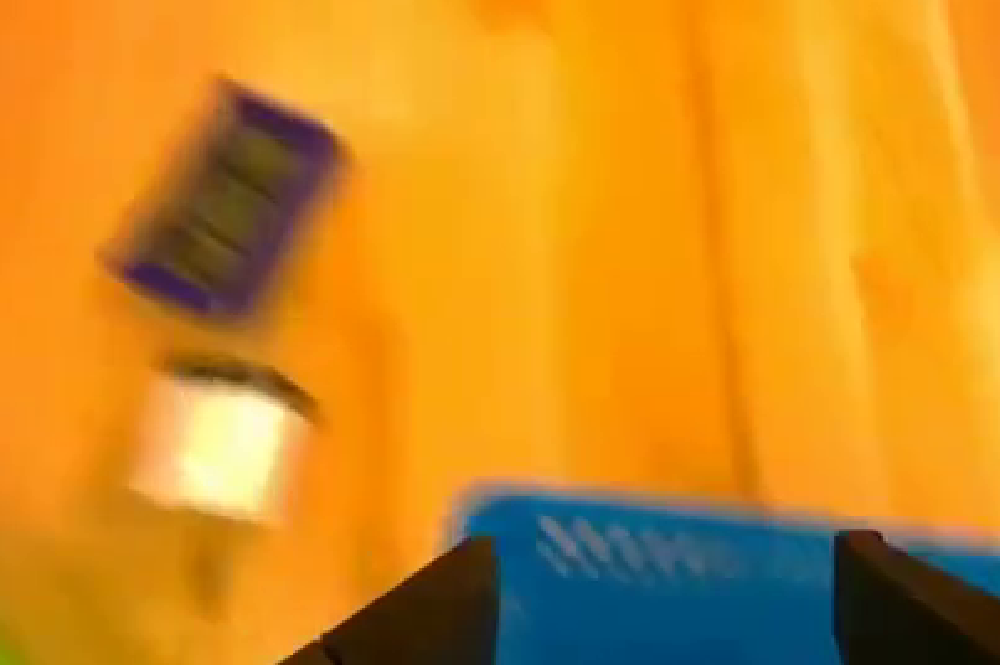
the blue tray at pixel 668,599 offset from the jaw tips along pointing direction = 3.3 inches
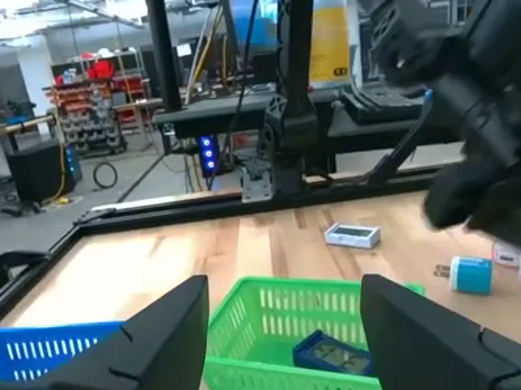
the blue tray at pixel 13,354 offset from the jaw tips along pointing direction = 7.3 inches
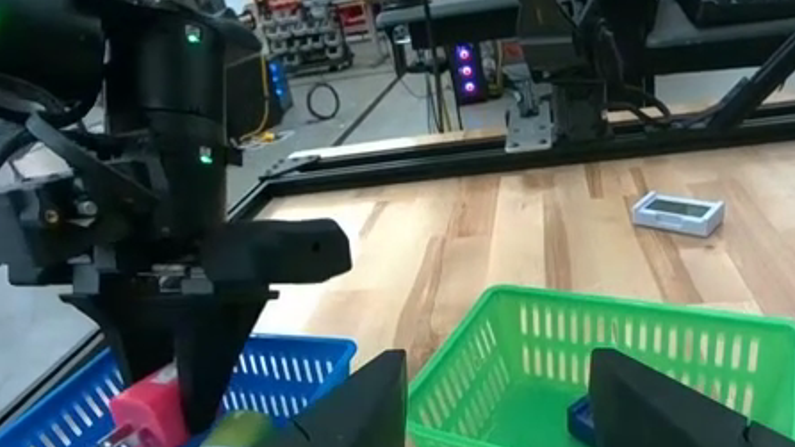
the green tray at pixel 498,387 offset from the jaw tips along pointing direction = 6.8 inches
